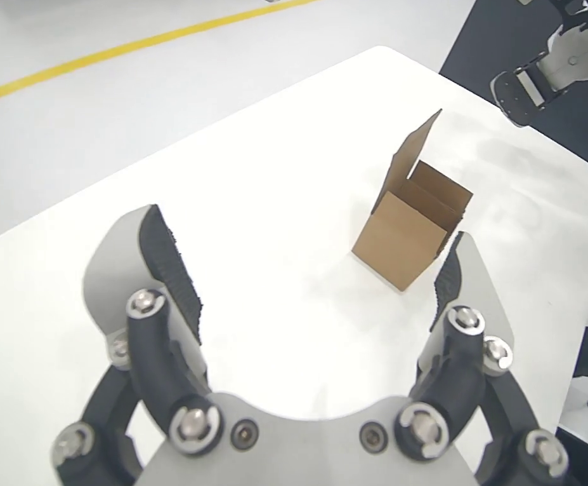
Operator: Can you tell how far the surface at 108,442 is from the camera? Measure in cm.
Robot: 7.9 centimetres
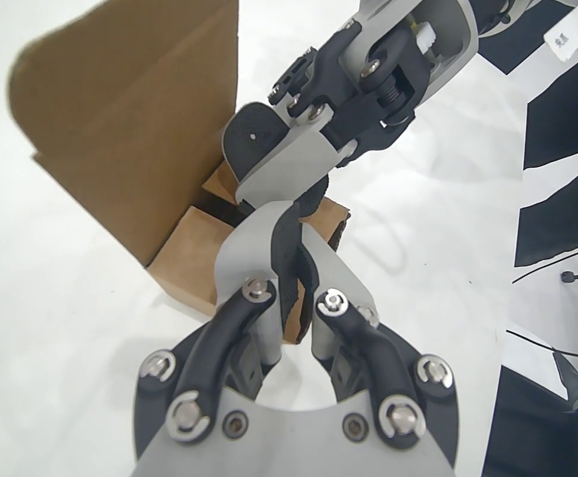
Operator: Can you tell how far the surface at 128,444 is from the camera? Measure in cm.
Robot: 16.8 centimetres
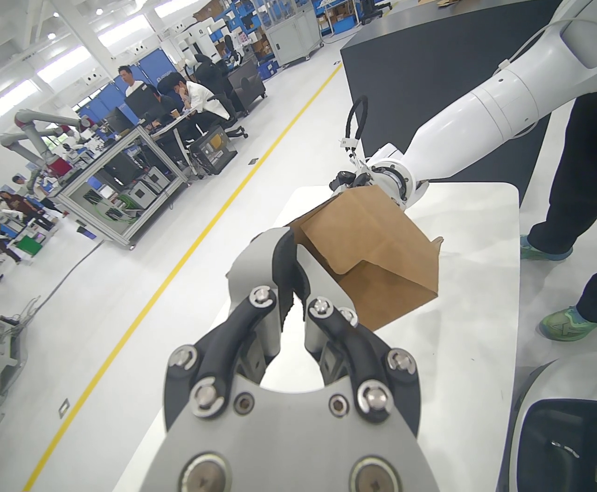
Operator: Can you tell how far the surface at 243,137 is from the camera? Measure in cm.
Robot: 345.7 centimetres
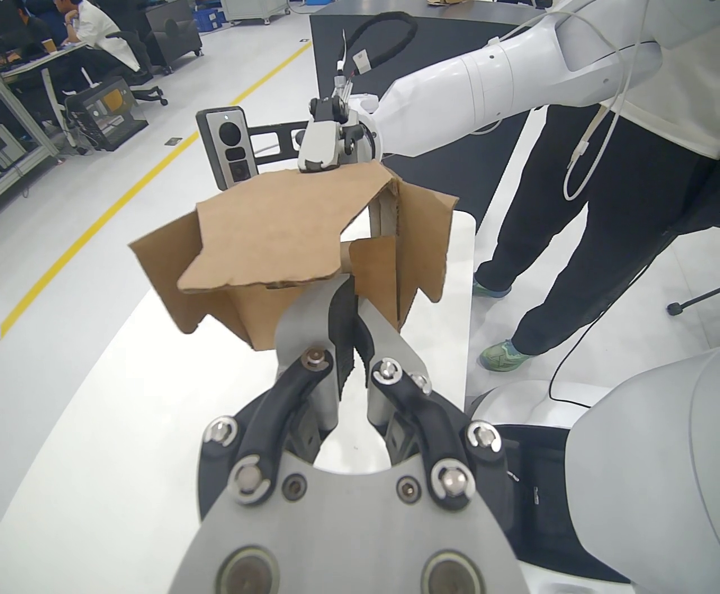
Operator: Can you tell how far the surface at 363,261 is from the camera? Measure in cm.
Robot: 13.2 centimetres
